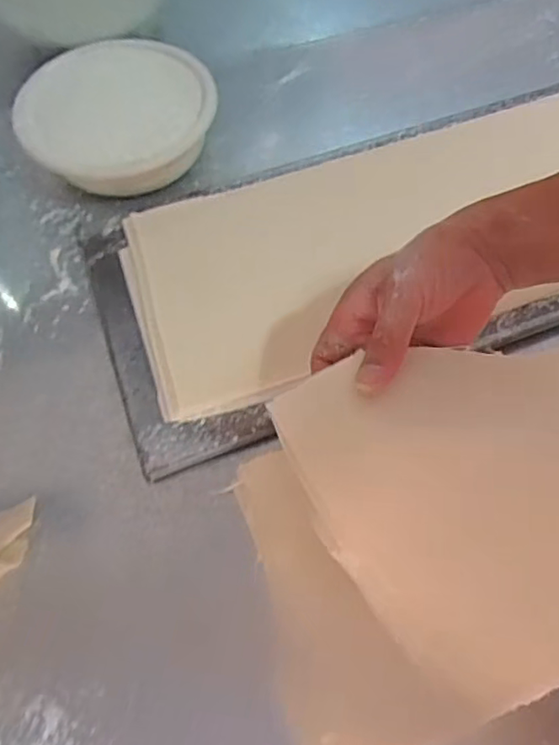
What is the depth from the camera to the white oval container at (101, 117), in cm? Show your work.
Edges: (11, 112), (216, 112)
Physical size across the view ≈ 20.9 cm
Size in the image = 216 − 11 = 205 px
Focal length ≈ 610 px
Distance from the camera = focal length × physical size / size in the image = 610 × 20.9 / 205 = 62.2 cm
